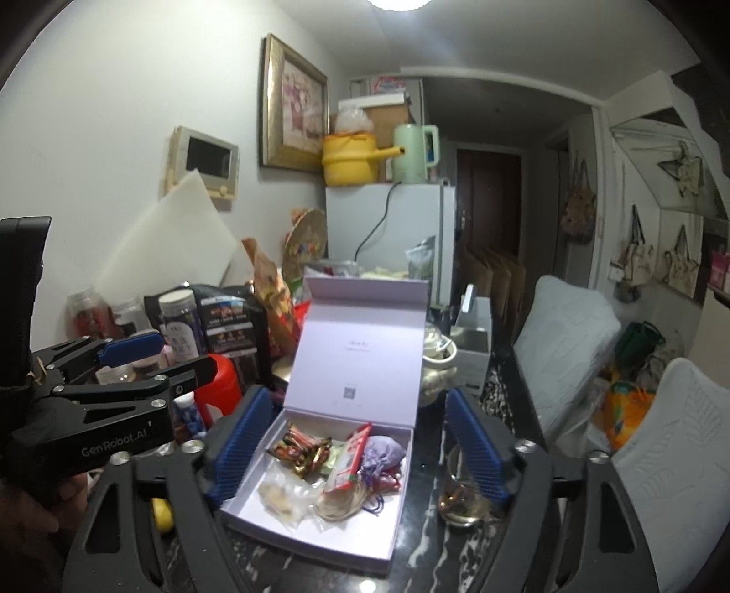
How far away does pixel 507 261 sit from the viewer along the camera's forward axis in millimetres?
1227

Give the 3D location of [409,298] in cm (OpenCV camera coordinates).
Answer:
(9.1, -2.4, 50.4)

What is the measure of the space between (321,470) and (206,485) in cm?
35.9

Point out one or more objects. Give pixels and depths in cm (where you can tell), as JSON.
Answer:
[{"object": "purple pouch", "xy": [386, 452], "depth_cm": 35.4}, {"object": "dark marbled table", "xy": [346, 579]}, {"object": "glass cup", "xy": [461, 497]}]

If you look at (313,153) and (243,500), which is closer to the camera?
(243,500)

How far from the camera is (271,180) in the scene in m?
0.825

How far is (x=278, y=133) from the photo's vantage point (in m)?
0.730

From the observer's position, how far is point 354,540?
0.274 meters

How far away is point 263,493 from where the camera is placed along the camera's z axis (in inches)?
12.96

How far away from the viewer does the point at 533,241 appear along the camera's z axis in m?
2.973

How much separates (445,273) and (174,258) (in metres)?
0.905

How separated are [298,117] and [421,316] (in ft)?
2.817

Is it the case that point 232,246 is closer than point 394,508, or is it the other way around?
point 394,508

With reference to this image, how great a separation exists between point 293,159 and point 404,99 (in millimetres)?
595

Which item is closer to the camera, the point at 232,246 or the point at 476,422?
the point at 476,422

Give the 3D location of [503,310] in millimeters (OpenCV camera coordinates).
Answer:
(597, -3, 1051)

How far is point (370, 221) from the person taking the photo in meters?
1.048

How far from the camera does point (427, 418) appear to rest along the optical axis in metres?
0.501
